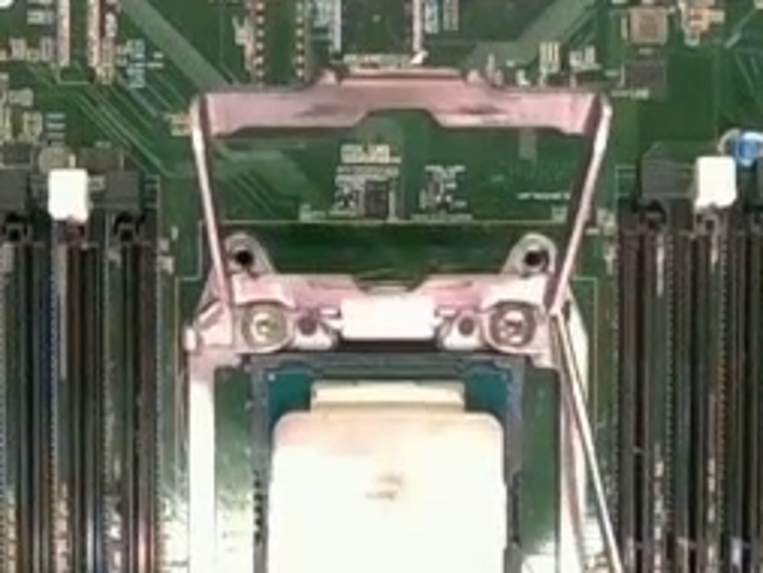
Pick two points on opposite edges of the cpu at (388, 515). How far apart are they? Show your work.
True span ≈ 4.5 cm
Opposite edges: (266, 515), (508, 515)
Span in pixels = 508 - 266 = 242 px
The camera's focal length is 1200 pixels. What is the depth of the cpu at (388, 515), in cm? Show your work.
Depth = focal length × true span / span in pixels = 1200 × 4.5 / 242 = 22.3 cm
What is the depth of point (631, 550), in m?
0.229
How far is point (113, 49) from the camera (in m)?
0.230
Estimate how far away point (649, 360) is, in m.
0.227
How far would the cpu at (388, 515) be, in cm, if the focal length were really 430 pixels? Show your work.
Depth = focal length × true span / span in pixels = 430 × 4.5 / 242 = 8.0 cm
